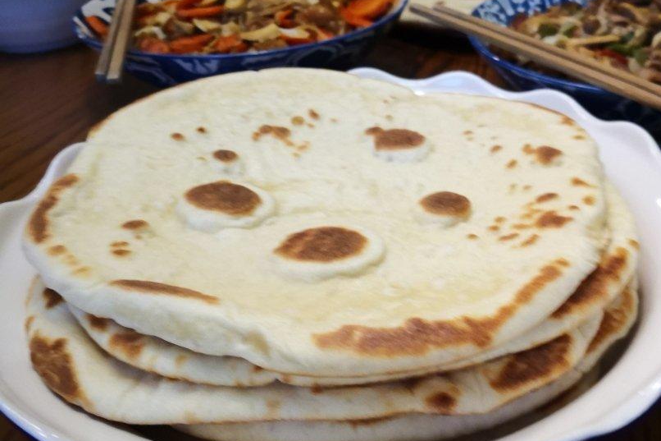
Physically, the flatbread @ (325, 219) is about 22 centimeters in length.
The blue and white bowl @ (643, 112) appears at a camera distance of 47 centimeters.
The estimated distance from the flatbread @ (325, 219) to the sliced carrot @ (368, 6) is 31 centimeters.
